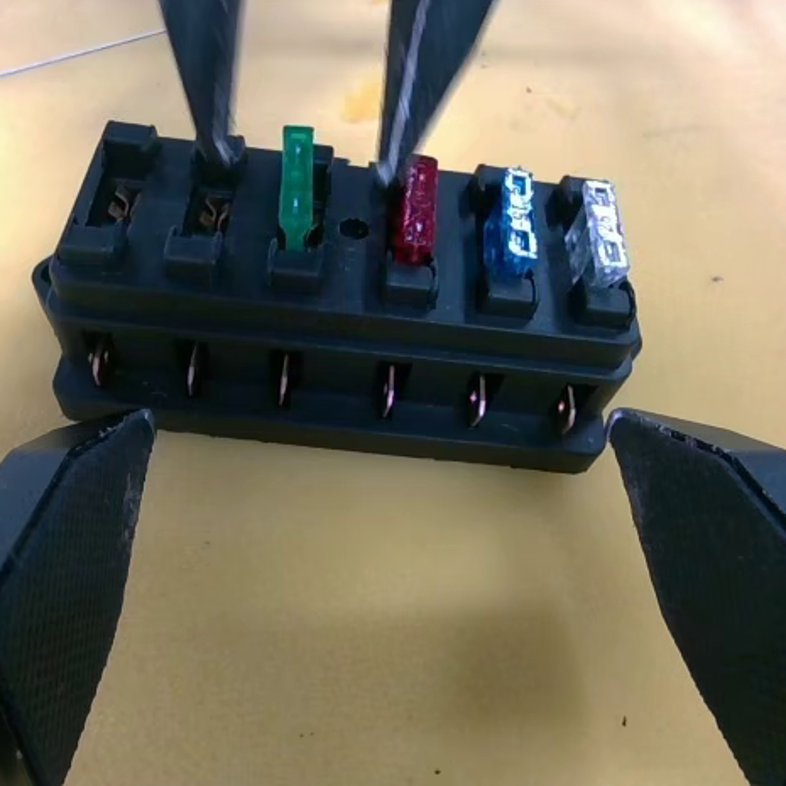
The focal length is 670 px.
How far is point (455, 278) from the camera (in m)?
0.11
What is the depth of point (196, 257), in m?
0.10
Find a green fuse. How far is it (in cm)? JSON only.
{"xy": [296, 173], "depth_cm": 10.7}
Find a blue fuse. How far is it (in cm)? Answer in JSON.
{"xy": [511, 252], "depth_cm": 10.4}
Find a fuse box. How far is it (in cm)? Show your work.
Pixel: (274, 296)
Endpoints: (48, 257), (636, 323)
Span in pixels = √((636 - 48)² + (323 - 257)²) = 592 px
True span ≈ 9.2 cm
Depth = focal length · true span / span in pixels = 670 · 9.2 / 592 = 10.4 cm
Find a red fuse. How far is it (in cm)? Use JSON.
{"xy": [416, 215], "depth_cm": 10.7}
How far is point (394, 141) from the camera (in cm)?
9.7
